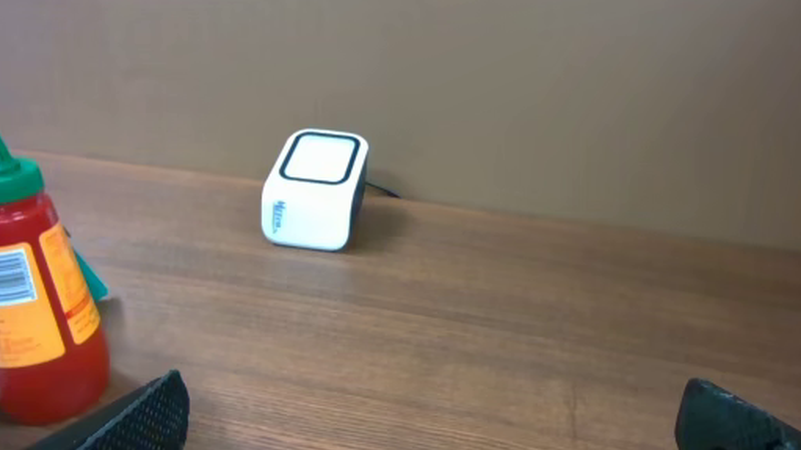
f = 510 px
What's the along-axis gap between the gripper tips and the bottle at column 24, row 290, in meters?
about 0.147 metres
How far should the hand move laterally to line up with the bottle at column 24, row 290, in meters?
0.212 metres to the left
